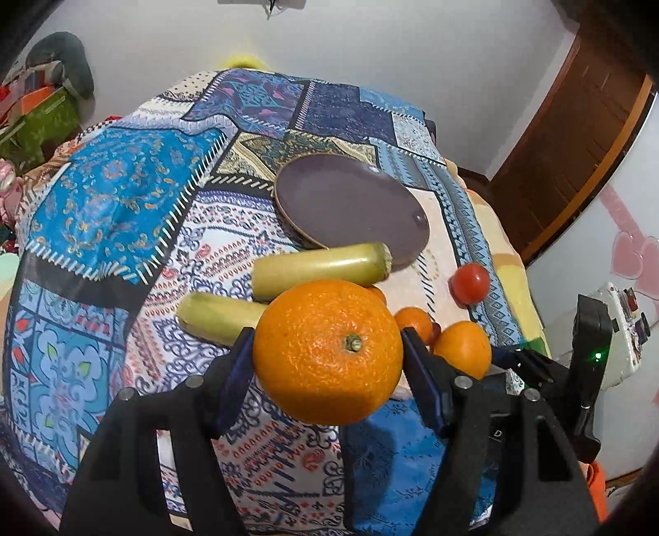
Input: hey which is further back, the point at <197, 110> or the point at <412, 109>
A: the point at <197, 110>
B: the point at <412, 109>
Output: B
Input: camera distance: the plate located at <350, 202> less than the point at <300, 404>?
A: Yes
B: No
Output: B
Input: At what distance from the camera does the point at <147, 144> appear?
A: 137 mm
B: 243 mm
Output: B
